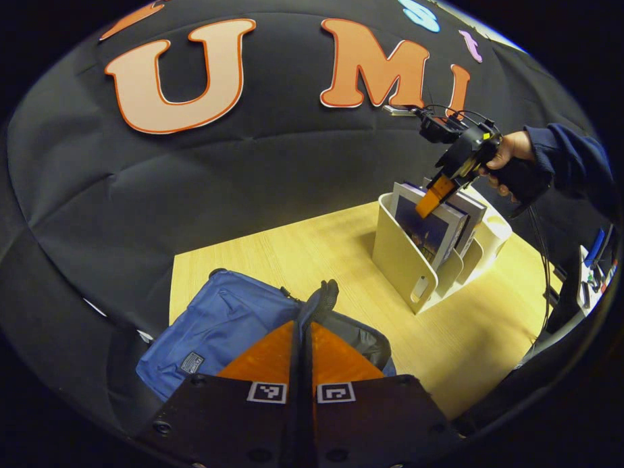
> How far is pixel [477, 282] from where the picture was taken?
Roughly 0.443 m
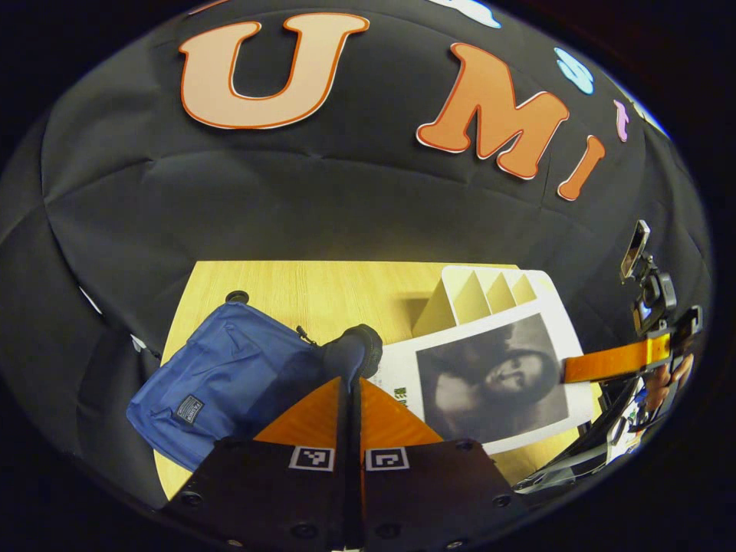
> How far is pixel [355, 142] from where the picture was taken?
Roughly 0.375 m
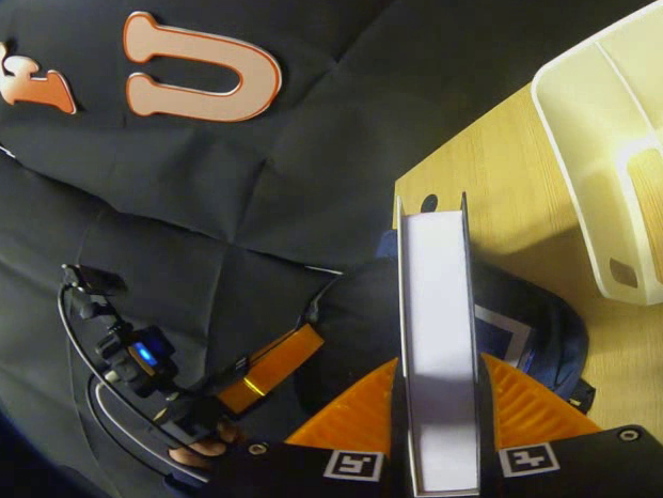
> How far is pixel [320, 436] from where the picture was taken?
Roughly 0.091 m
